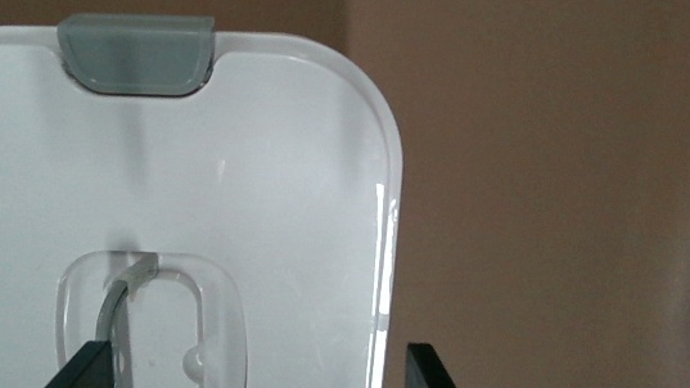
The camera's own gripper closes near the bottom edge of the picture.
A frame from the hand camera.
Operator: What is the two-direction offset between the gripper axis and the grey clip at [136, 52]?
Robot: 5 cm left, 11 cm up
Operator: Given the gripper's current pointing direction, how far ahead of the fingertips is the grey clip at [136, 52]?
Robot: Approx. 5 cm
